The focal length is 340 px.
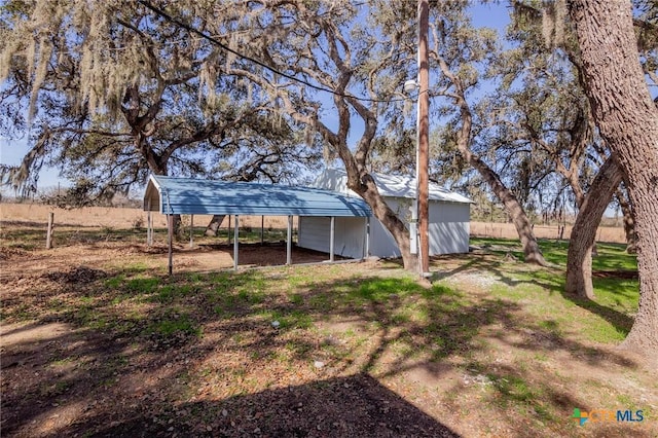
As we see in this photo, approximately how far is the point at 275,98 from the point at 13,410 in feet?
28.6

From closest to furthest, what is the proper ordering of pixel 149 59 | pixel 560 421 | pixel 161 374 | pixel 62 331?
pixel 560 421 → pixel 161 374 → pixel 62 331 → pixel 149 59

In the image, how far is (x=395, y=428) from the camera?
9.26ft

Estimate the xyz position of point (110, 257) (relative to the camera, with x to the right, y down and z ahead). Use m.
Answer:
(-6.98, 1.23, 10.71)

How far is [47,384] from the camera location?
3416 millimetres

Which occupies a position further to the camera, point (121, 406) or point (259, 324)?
point (259, 324)

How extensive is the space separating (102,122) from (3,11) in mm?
4263

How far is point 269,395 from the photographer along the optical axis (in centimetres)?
328

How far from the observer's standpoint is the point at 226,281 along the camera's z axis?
26.6ft

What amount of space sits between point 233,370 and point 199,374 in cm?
36

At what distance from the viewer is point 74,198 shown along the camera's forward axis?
49.8ft

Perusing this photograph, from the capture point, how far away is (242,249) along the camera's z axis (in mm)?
14297

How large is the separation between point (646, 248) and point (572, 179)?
10510 millimetres

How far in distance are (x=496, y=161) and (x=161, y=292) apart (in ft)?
48.3

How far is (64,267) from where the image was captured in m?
8.66

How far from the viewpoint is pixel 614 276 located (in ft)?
32.8

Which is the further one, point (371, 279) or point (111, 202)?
point (111, 202)

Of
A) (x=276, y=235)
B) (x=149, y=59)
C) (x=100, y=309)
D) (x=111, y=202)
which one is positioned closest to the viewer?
(x=100, y=309)

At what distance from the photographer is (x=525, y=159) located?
15.3 meters

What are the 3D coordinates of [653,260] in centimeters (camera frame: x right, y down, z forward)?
(391, 50, 404)

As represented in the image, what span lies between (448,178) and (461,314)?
1210 centimetres

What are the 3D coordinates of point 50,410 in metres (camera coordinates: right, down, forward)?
(-2.46, 1.70, 2.97)

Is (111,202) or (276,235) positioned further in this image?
(276,235)
